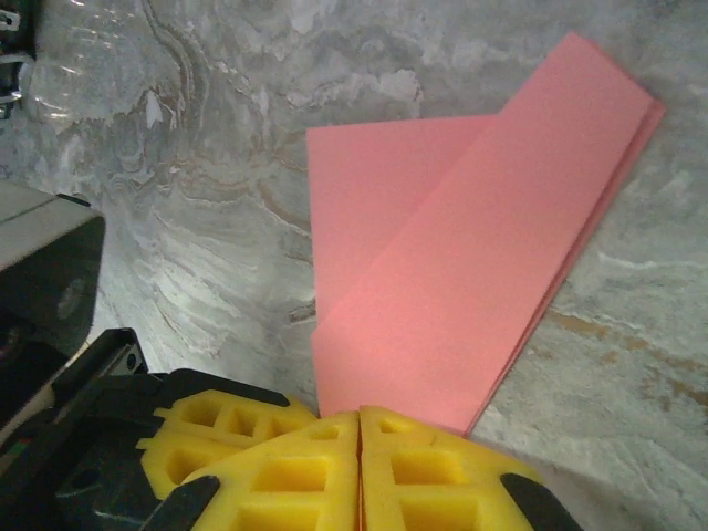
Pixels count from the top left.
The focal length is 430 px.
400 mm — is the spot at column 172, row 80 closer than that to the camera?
yes
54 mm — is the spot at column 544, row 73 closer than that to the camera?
no
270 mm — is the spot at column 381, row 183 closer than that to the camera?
yes
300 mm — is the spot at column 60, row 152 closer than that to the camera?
no
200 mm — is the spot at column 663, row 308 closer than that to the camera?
yes
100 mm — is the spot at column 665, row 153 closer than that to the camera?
yes
